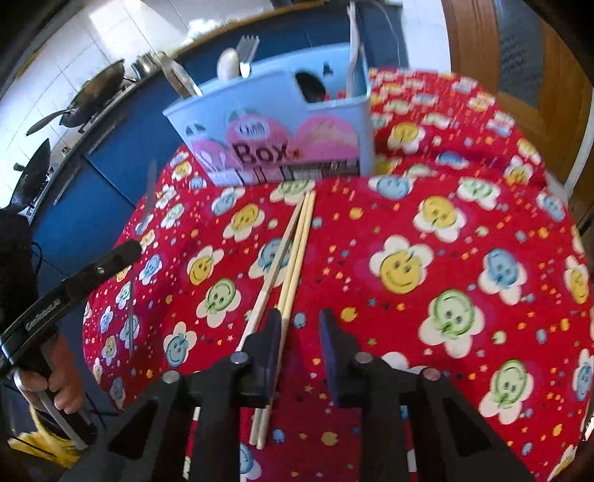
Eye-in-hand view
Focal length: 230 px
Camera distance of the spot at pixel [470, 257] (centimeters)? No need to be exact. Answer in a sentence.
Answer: The distance between the lens and the spot at pixel [470, 257] is 11 centimeters.
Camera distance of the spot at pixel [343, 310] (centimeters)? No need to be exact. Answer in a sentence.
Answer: The distance between the lens and the spot at pixel [343, 310] is 13 centimeters.
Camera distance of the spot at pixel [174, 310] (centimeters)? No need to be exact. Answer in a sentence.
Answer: The distance between the lens and the spot at pixel [174, 310] is 18 centimeters.
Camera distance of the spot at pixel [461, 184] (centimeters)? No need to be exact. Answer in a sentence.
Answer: The distance between the lens and the spot at pixel [461, 184] is 14 centimeters.
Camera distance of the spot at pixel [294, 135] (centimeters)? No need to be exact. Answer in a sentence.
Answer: The distance between the lens and the spot at pixel [294, 135] is 16 centimeters.
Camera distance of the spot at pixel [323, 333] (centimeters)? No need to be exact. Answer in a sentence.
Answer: The distance between the lens and the spot at pixel [323, 333] is 11 centimeters.
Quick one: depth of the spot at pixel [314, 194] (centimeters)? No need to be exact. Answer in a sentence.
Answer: In this image, the depth of the spot at pixel [314, 194] is roughly 18 centimeters.
